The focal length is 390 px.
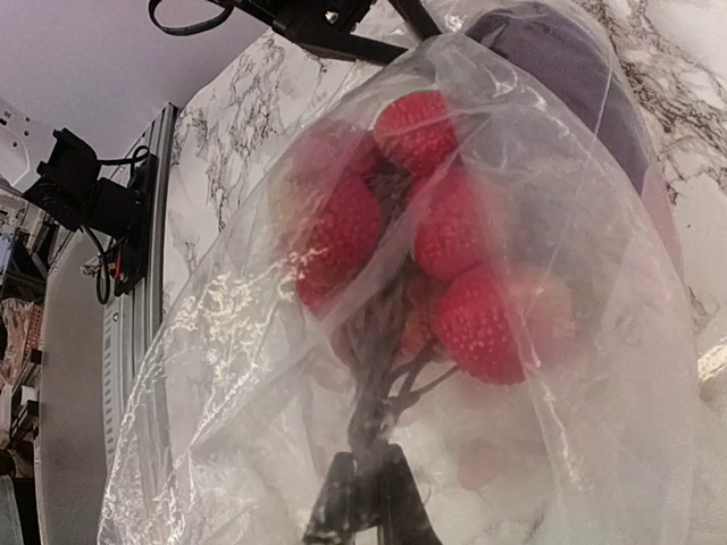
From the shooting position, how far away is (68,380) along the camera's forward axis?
1.495ft

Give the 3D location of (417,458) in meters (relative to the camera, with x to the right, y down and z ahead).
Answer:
(0.029, 0.086, 0.164)

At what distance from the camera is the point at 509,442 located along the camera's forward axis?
14.5cm

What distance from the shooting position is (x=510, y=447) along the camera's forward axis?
0.144 meters

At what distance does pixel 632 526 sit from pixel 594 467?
1.25 inches

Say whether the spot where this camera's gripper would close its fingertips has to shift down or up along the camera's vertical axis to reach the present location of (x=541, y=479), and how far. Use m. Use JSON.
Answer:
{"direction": "down", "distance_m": 0.033}

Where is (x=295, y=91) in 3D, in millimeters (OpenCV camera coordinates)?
(-51, -157, 319)

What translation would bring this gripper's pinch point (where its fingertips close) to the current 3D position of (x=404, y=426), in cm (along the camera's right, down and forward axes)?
(2.3, 2.2, 7.9)

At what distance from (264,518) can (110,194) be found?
0.372 meters

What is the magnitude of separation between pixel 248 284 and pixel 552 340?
174 mm

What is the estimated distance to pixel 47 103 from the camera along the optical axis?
1.520 ft

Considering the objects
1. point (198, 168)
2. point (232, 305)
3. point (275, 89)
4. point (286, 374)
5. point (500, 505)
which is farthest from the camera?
point (198, 168)

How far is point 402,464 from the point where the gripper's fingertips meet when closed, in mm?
85

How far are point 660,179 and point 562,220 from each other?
0.056m

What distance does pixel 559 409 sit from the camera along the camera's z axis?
136mm

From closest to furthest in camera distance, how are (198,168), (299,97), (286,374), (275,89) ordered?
(286,374) → (299,97) → (275,89) → (198,168)

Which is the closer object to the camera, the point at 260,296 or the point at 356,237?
the point at 356,237

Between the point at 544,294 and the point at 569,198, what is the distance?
0.141 ft

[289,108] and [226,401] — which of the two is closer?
[226,401]

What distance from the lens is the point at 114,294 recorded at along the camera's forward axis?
39.7 centimetres

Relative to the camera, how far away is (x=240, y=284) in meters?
0.240

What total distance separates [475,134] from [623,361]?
11.4cm

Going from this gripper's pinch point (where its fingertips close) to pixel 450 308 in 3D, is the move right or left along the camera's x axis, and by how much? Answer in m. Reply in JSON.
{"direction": "right", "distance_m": 0.034}

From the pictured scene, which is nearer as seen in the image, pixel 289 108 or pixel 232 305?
pixel 232 305

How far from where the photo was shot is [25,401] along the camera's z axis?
580 mm

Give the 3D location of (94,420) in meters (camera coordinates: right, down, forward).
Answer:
(-0.303, 0.176, 0.366)

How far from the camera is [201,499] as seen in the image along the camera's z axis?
213 mm
